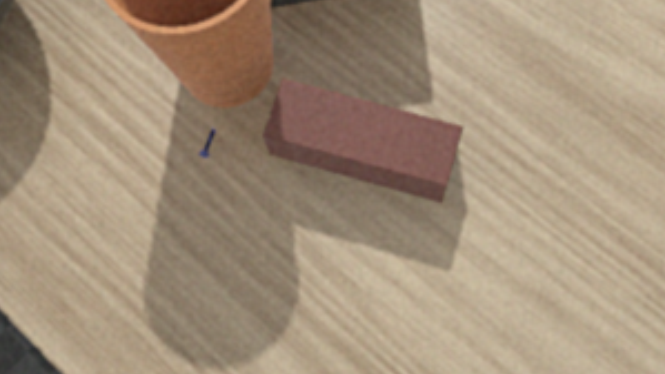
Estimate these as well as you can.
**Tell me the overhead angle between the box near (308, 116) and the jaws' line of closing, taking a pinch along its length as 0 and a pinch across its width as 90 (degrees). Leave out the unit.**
18

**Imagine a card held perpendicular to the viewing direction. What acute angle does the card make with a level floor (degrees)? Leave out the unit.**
17

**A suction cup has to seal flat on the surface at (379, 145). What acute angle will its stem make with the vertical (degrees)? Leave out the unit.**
0

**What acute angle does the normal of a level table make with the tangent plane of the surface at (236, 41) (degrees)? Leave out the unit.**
6

